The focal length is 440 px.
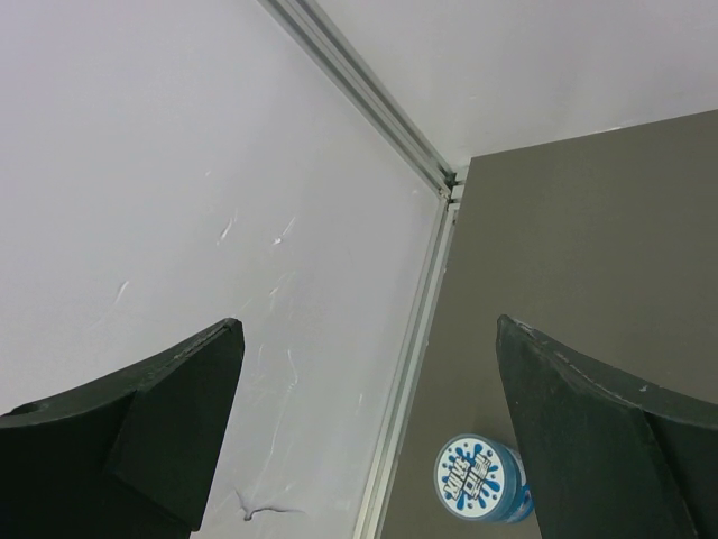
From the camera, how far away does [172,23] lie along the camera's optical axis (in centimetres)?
36.7

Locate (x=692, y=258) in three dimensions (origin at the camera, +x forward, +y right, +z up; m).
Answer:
(0.383, 0.290, 0.010)

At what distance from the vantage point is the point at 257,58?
42.8cm

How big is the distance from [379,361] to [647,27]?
44.0 cm

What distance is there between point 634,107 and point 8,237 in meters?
0.56

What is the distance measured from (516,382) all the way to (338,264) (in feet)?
1.29

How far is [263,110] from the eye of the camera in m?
0.43

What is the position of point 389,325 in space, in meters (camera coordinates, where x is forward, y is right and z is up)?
(0.579, 0.033, -0.072)

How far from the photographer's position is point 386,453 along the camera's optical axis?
0.52 meters

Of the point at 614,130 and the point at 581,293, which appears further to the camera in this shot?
the point at 614,130

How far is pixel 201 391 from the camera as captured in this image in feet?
0.37

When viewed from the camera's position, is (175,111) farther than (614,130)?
No

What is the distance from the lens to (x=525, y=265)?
48.3 cm

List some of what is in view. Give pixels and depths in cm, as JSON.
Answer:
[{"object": "round blue tape roll", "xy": [482, 480], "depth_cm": 34.3}]

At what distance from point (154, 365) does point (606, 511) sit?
3.83 inches

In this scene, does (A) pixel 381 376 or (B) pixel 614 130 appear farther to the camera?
(A) pixel 381 376

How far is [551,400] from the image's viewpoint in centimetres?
10.2

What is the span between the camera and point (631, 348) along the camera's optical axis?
0.38 metres
